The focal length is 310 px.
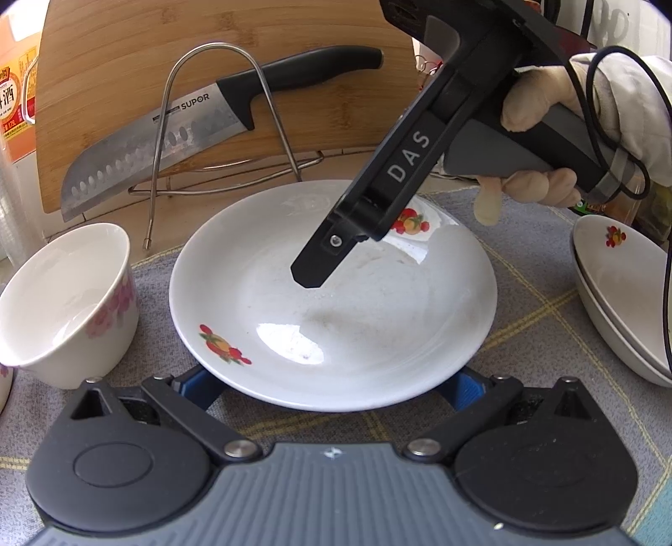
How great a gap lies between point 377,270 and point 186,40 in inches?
9.37

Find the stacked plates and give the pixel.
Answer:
(622,303)

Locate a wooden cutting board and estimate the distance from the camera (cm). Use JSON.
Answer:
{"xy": [126, 55], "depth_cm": 16.3}

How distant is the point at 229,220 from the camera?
201mm

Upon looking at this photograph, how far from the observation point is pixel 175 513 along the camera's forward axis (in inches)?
1.51

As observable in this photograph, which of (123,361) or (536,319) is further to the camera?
(536,319)

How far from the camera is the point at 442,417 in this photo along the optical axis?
13.4 centimetres

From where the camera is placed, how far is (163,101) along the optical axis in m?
0.175

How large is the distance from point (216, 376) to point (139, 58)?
0.820 ft

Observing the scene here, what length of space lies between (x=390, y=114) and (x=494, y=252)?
0.146m

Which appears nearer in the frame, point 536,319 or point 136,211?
point 536,319

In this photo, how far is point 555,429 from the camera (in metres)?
0.055

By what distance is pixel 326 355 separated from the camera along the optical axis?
155 millimetres

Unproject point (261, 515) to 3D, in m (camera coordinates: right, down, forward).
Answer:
(-0.012, 0.040, 0.042)

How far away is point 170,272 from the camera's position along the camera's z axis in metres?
0.205

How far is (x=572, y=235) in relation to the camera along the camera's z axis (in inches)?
7.24

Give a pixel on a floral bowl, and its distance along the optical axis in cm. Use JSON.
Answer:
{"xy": [67, 303], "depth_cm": 15.6}

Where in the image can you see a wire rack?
[219,126]

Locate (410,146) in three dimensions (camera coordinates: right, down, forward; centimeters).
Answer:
(2.6, -4.6, 9.8)

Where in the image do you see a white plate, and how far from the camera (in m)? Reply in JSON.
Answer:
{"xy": [332, 294], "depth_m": 0.187}

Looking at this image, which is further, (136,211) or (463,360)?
(136,211)

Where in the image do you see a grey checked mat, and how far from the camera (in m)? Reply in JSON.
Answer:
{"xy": [525, 303], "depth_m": 0.186}

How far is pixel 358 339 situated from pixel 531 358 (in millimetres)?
103
